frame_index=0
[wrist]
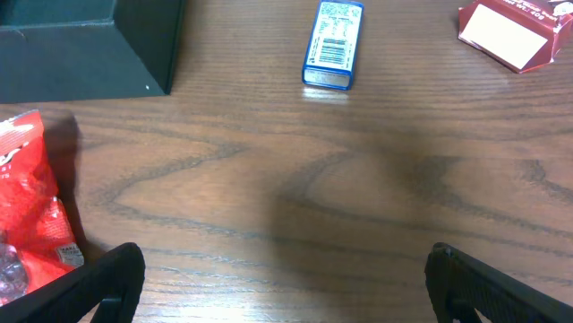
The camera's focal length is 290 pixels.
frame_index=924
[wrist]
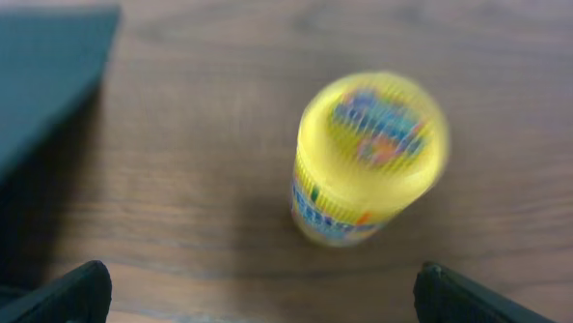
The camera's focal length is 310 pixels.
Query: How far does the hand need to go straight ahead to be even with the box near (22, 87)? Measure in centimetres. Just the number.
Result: 16.0
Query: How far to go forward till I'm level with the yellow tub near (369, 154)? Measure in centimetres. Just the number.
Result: 3.2
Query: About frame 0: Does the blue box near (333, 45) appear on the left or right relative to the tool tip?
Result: right
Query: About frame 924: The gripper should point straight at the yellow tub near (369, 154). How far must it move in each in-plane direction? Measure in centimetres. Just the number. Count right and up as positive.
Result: [3.8, 3.1]
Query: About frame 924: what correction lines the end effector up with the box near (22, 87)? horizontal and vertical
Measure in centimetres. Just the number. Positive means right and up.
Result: [-17.7, 3.3]
